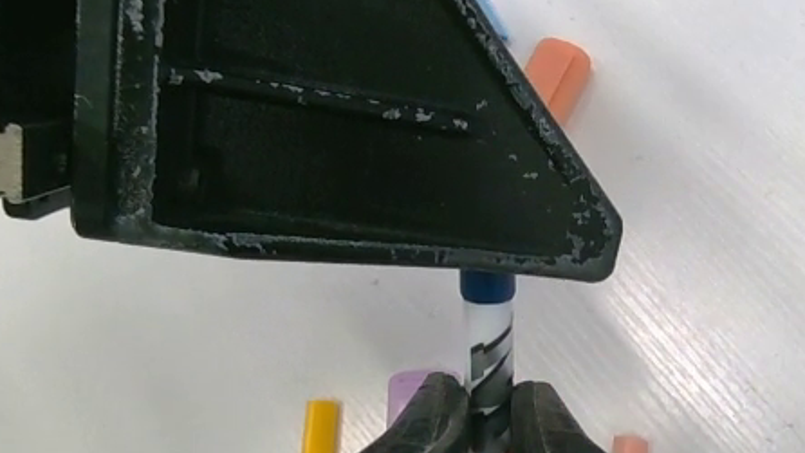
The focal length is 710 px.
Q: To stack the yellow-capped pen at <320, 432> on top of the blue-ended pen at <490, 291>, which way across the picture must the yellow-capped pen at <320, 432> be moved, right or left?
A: right
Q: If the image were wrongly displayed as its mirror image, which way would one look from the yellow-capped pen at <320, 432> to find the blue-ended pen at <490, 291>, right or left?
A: left
